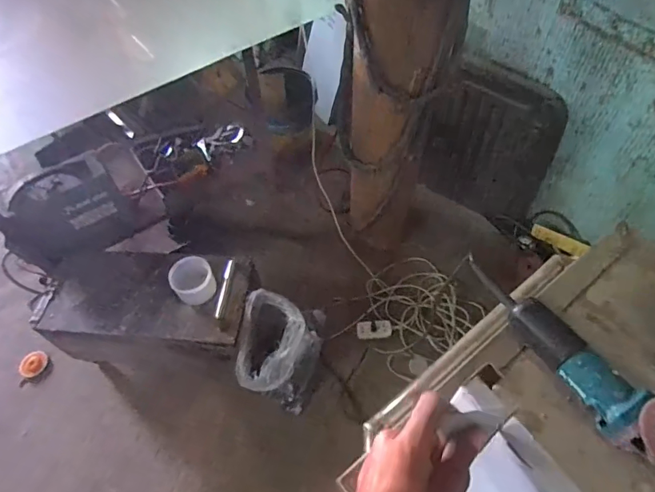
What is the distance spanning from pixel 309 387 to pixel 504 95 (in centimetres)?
117.8

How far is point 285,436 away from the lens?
1.337 meters

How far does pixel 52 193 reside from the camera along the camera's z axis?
1.337m

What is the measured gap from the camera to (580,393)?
0.599 meters

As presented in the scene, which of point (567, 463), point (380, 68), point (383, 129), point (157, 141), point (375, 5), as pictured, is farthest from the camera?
point (157, 141)

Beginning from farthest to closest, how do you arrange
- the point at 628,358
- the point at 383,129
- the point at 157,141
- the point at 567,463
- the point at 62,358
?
1. the point at 157,141
2. the point at 62,358
3. the point at 383,129
4. the point at 628,358
5. the point at 567,463

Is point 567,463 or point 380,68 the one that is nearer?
point 567,463

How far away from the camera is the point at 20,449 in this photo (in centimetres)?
134.3

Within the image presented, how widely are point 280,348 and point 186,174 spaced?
2.695 ft

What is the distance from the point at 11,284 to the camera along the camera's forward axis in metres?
1.660

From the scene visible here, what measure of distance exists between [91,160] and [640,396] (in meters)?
1.548

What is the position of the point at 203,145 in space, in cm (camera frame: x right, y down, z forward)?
(-48.4, -39.1, 171.7)

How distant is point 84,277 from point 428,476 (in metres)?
1.326

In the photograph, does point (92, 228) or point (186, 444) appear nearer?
point (186, 444)

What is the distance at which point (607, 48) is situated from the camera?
1160mm

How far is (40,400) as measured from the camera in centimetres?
142.4

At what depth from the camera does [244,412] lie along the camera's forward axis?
4.284 ft

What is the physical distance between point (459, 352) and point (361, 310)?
2.504ft

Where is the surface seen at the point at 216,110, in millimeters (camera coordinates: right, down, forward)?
(-430, -525, 1714)

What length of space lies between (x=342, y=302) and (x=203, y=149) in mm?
809

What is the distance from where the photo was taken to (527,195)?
1.608 metres

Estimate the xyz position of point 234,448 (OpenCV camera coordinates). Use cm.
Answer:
(-27.6, 59.8, 129.4)

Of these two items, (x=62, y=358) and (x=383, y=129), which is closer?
(x=383, y=129)
